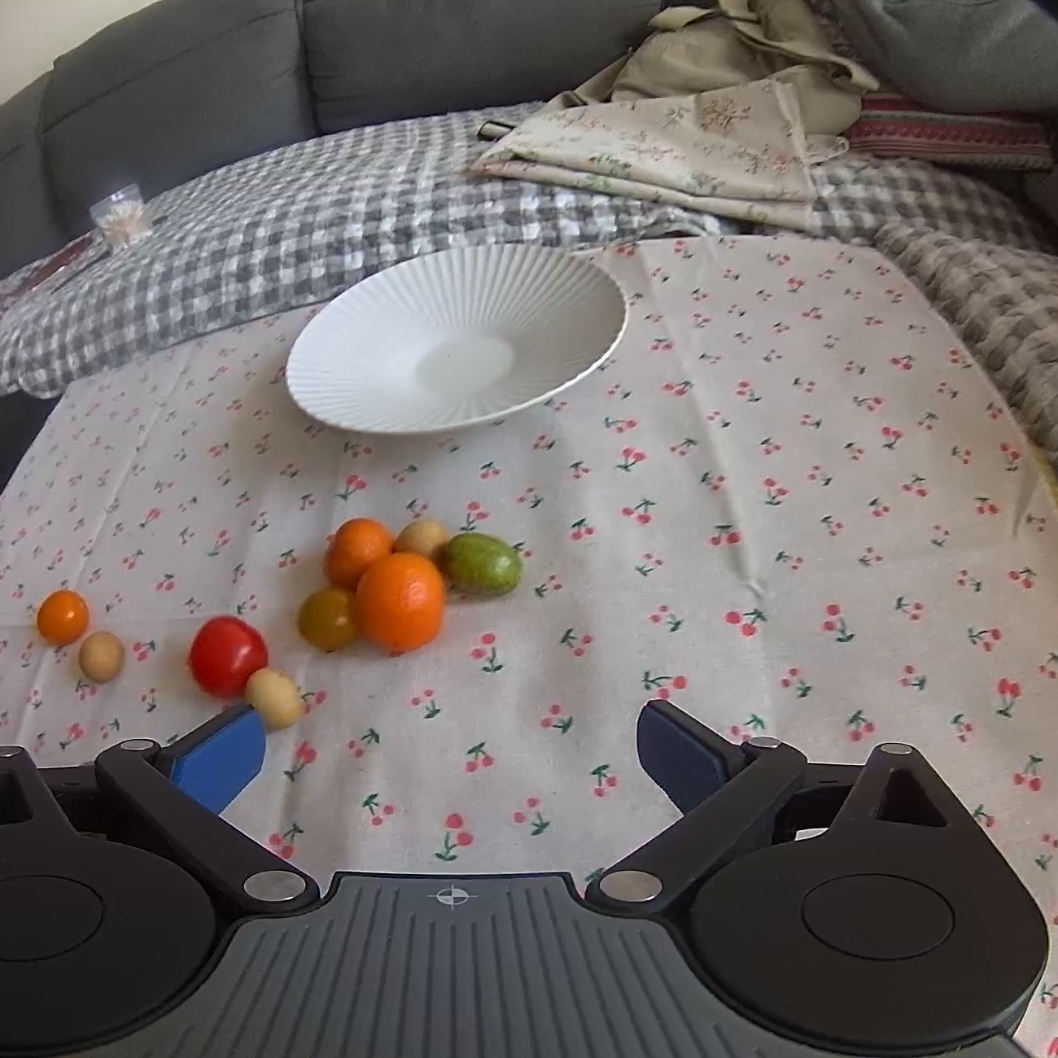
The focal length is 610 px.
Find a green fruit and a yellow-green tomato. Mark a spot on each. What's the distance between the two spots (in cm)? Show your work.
Green fruit: at (483, 563), depth ≈ 26.1 cm
Yellow-green tomato: at (324, 622), depth ≈ 26.6 cm
Difference in the image plane ≈ 7.5 cm
Depth difference = 26.6 - 26.1 = 0.5 cm
Total distance = √(difference in the image plane² + depth difference²) = √(7.5² + 0.5²) = 7.5 cm
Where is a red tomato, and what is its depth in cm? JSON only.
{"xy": [229, 652], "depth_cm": 25.7}
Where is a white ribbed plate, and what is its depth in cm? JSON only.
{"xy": [451, 339], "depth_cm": 39.7}
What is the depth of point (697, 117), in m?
0.461
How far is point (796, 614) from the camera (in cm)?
22.9
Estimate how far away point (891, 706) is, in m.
0.191
